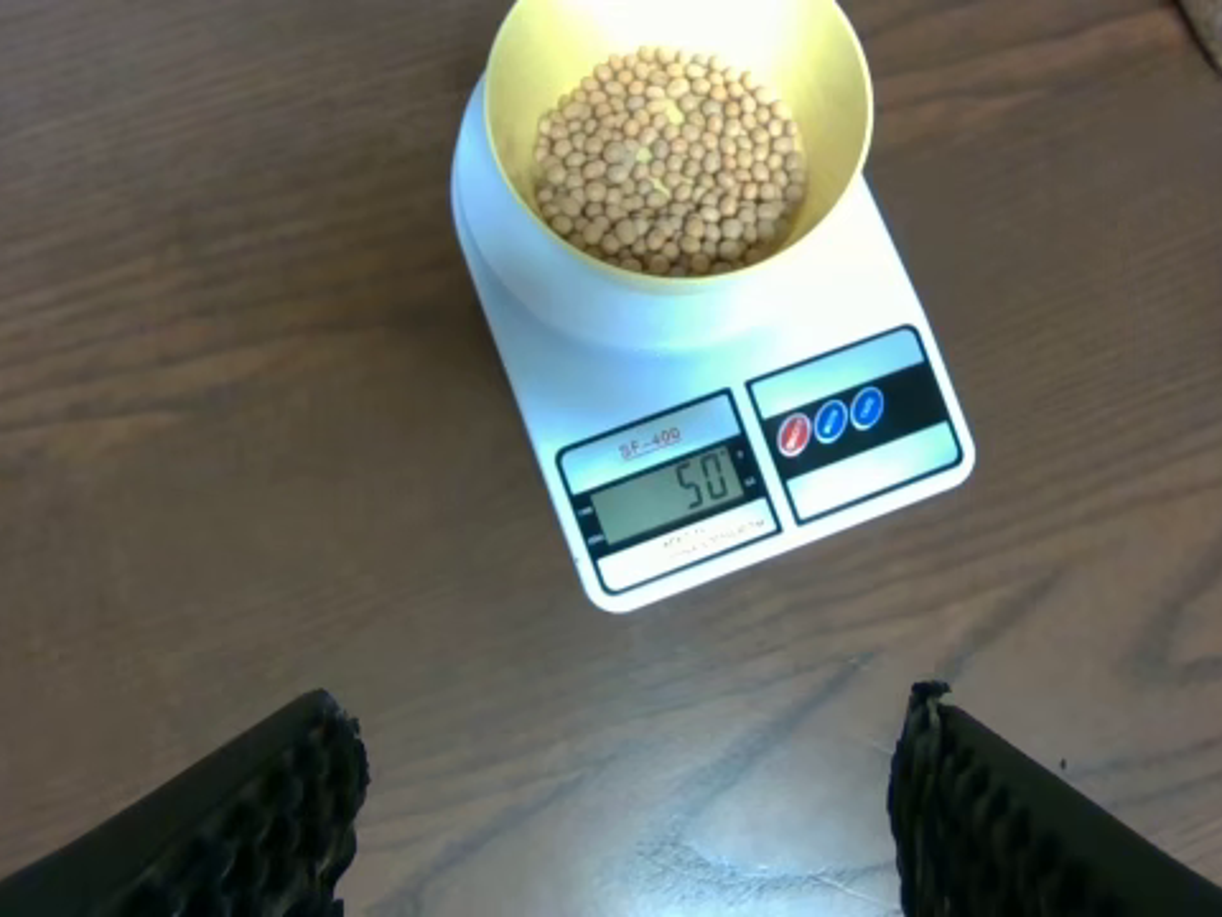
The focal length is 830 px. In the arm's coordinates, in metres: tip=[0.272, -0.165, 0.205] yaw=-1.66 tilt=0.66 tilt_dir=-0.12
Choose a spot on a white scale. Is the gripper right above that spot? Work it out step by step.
White scale: pixel (744, 416)
Spot straight below the gripper: (618, 670)
Error right in the picture ~ 0.044 m
Error up in the picture ~ 0.089 m
Picture right, in the arm's axes = (cos(yaw), sin(yaw)) = (cos(-1.66), sin(-1.66)) = (-0.089, -0.996)
Picture up, in the arm's axes = (-sin(yaw), cos(yaw)) = (0.996, -0.089)
Move = error right * picture right + error up * picture up = 0.044 * (-0.089, -0.996) + 0.089 * (0.996, -0.089) = (0.085, -0.052) m
Target = tip + move = (0.272, -0.165) + (0.085, -0.052) = (0.357, -0.217) m
Distance to move = sqrt(0.085**2 + (-0.052)**2) = 0.100 m
Lined up (within 0.02 m)? 0.100 >= 0.02, so no
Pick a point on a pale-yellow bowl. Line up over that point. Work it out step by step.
Pale-yellow bowl: pixel (785, 39)
Spot straight below the gripper: (618, 670)
Error right in the picture ~ 0.055 m
Error up in the picture ~ 0.209 m
Picture right, in the arm's axes = (cos(yaw), sin(yaw)) = (cos(-1.66), sin(-1.66)) = (-0.089, -0.996)
Picture up, in the arm's axes = (-sin(yaw), cos(yaw)) = (0.996, -0.089)
Move = error right * picture right + error up * picture up = 0.055 * (-0.089, -0.996) + 0.209 * (0.996, -0.089) = (0.203, -0.073) m
Target = tip + move = (0.272, -0.165) + (0.203, -0.073) = (0.475, -0.238) m
Distance to move = sqrt(0.203**2 + (-0.073)**2) = 0.216 m
Lined up already (within 0.02 m)? 0.216 >= 0.02, so no
